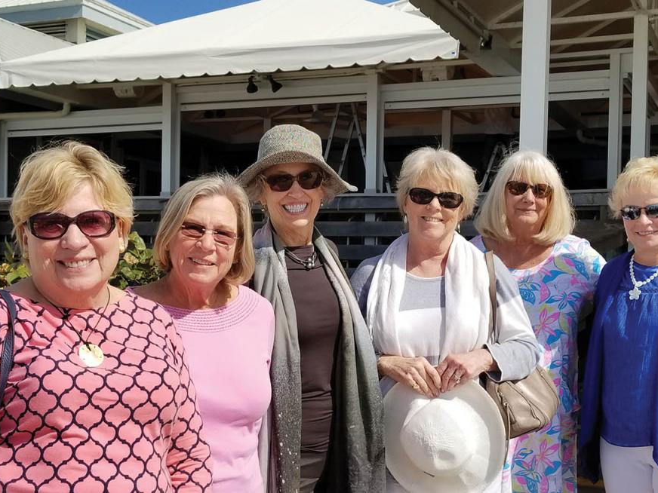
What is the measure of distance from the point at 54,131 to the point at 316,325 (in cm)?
799

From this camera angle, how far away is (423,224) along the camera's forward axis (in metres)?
2.62

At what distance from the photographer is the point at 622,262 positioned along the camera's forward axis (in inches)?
110

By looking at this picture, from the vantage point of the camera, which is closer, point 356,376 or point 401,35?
point 356,376

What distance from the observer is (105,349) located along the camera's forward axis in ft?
5.85

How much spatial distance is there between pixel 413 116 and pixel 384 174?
3.69 ft

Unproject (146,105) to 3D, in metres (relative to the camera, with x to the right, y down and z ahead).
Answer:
(-2.28, -1.77, 9.75)

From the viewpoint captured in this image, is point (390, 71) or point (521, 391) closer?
point (521, 391)

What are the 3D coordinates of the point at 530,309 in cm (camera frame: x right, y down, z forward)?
(75, 23, 288)

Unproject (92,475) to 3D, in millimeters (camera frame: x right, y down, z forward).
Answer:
(-512, 496, 1690)

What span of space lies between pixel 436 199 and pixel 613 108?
5225mm

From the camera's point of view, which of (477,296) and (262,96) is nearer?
(477,296)

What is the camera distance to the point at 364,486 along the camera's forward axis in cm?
243

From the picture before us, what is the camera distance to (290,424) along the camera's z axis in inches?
92.2

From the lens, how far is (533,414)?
252cm

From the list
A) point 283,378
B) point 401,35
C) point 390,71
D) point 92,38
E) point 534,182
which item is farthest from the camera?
point 92,38

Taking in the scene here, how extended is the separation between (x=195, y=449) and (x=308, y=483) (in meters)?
0.60

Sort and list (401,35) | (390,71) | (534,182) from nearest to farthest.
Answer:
1. (534,182)
2. (401,35)
3. (390,71)

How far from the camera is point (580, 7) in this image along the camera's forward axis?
6.80 meters

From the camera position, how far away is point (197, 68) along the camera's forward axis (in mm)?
7300

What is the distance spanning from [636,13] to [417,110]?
10.8ft

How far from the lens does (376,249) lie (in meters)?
6.97

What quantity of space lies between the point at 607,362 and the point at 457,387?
593 mm
